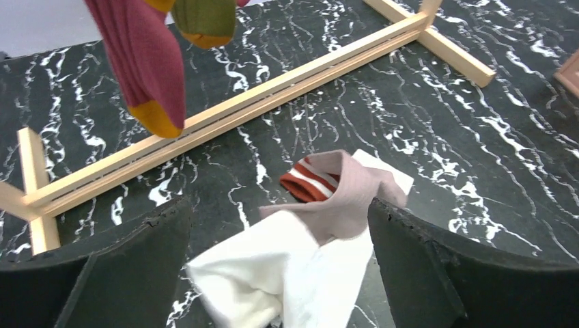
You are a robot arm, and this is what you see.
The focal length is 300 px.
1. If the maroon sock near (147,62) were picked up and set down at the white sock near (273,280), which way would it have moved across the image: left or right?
right
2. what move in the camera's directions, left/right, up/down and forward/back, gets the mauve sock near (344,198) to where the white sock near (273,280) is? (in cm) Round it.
6 left, 8 down, 1 forward
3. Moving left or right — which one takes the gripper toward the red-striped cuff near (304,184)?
right
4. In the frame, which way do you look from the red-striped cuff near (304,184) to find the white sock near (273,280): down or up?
down
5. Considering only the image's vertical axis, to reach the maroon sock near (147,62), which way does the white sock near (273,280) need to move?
up
